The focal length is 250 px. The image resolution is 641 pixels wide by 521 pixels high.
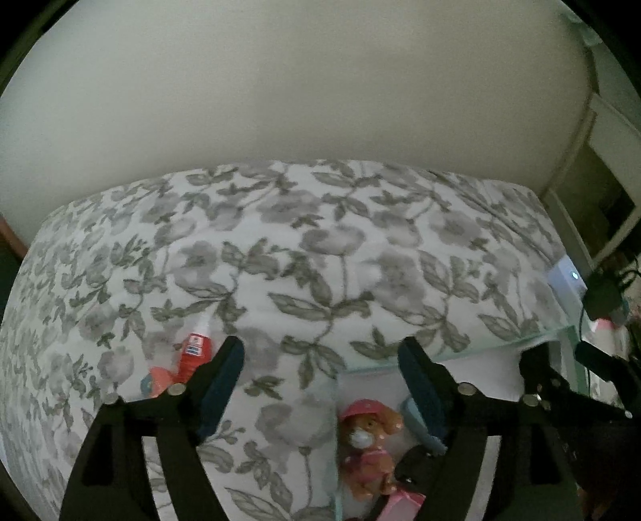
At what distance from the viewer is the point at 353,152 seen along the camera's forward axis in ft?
1.21

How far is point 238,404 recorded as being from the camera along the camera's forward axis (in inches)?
7.11

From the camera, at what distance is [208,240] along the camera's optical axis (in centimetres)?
27.0

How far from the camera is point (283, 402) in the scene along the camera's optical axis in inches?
7.15

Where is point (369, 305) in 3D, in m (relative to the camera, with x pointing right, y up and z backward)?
(0.046, -0.028, -0.221)

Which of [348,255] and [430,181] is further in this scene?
[430,181]

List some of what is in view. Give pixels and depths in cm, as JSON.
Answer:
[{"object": "toy dog", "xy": [367, 441], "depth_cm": 13.2}, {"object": "red tube", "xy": [194, 351], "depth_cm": 18.7}]

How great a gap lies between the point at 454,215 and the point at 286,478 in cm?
34.3

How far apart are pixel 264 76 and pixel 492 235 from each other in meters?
0.39

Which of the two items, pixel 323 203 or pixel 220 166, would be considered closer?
pixel 323 203

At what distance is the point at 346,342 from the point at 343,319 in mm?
21

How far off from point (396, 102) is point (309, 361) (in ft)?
1.19

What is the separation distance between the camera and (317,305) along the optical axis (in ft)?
0.73

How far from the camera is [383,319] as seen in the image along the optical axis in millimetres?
215

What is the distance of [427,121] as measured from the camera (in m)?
0.31

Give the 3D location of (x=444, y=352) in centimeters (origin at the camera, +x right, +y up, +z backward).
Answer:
(11.4, -7.0, -19.7)

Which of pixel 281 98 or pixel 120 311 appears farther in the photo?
pixel 281 98

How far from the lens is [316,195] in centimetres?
30.0
